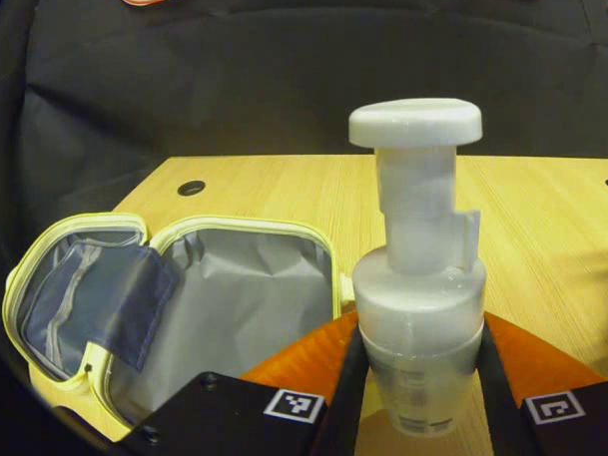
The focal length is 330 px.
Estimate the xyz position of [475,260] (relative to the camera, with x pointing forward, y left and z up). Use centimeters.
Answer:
(9.1, -5.3, -1.3)

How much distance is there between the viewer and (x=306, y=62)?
19.39 inches

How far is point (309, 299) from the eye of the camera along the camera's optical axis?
1.240ft

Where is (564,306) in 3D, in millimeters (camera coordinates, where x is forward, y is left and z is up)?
(290, -306, -130)

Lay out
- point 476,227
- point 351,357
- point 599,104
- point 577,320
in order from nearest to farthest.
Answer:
point 476,227 → point 351,357 → point 577,320 → point 599,104

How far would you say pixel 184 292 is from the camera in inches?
15.66

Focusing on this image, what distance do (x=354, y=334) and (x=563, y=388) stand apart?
85 millimetres

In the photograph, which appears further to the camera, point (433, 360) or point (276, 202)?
point (276, 202)

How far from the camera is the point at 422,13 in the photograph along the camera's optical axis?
37.1 centimetres

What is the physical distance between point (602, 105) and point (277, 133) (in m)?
0.741

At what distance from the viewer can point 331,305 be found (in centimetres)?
36.5

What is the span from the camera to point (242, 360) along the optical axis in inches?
12.73

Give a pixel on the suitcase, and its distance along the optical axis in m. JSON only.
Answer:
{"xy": [185, 298], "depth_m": 0.391}

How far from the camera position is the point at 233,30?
1.501ft

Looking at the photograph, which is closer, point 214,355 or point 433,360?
point 433,360

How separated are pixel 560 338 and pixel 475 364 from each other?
0.270m

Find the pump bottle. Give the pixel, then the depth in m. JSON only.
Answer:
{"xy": [418, 287], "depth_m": 0.093}

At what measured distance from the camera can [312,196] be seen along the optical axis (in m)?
0.576

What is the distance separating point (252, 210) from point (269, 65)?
290mm
